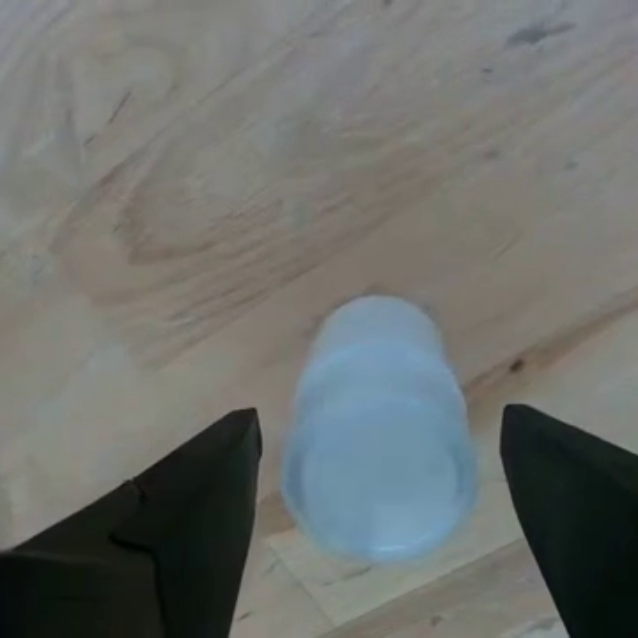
Measured left/right from the fingertips, the white vial located at 376,426 sits 0.002 m to the left.
